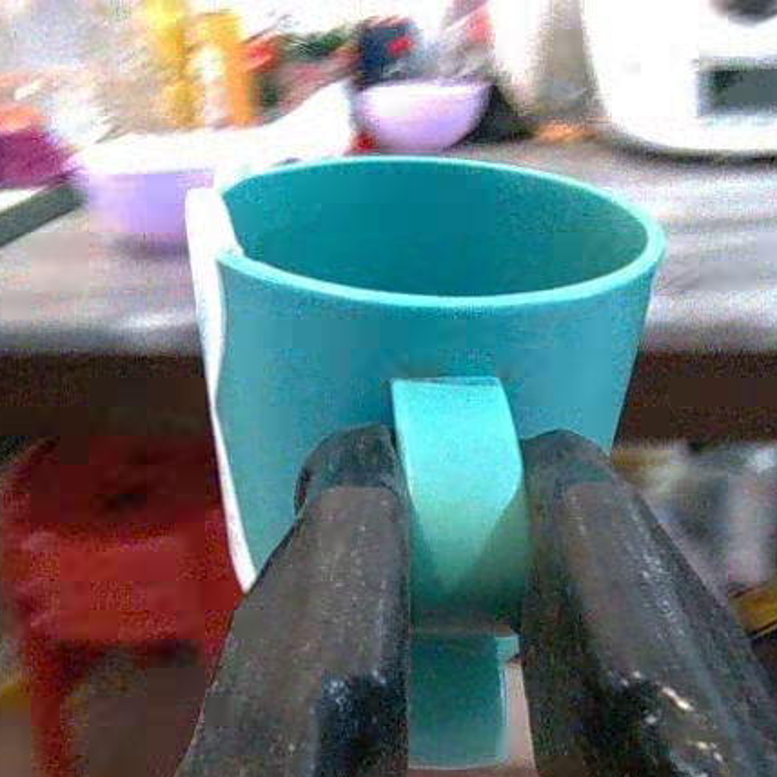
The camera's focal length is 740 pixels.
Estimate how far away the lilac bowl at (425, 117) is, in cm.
88.6
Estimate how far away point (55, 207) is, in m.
0.694
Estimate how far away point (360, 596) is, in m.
0.063
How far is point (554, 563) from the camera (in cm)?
7.0
